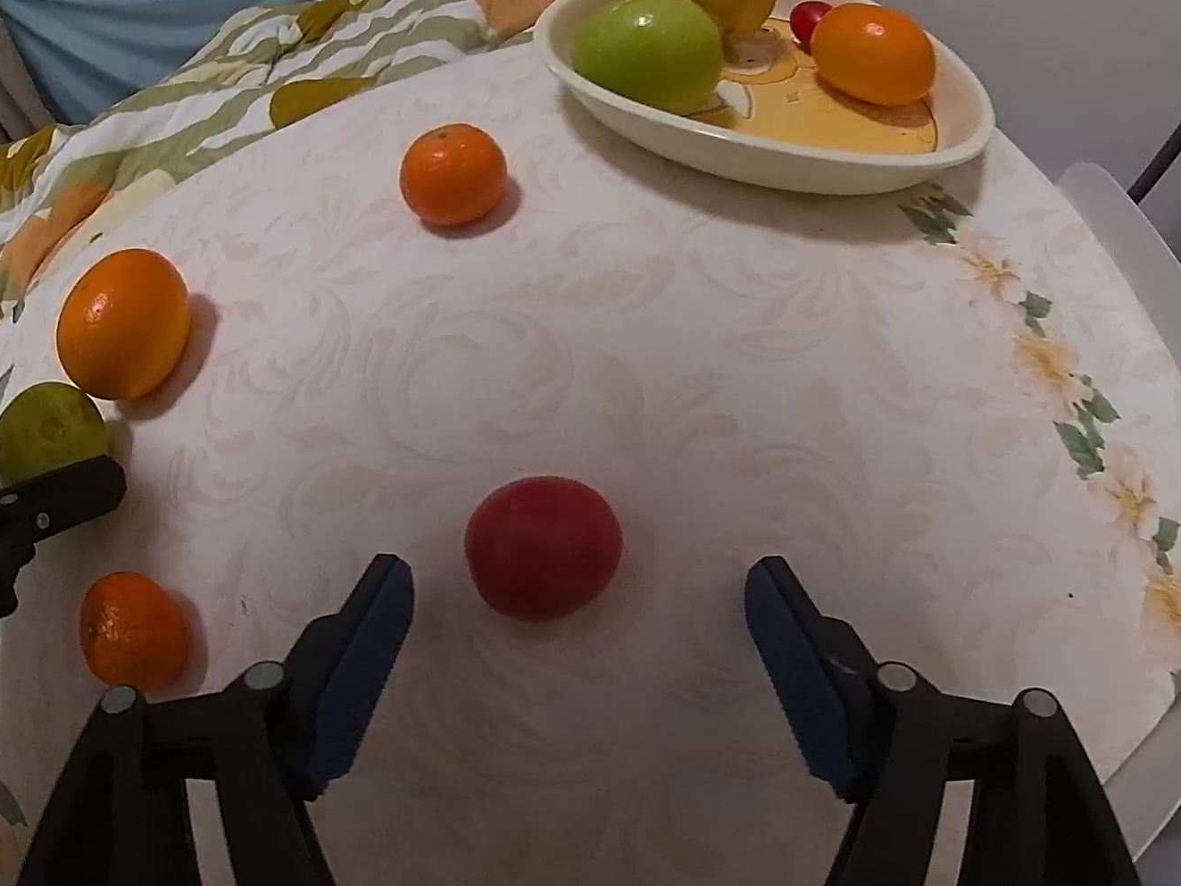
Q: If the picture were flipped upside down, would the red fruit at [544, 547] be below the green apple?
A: no
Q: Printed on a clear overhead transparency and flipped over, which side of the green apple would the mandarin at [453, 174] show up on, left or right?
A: right
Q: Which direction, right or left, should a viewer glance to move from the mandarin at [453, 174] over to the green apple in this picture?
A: right
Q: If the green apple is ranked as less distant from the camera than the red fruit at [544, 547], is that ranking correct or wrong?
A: wrong
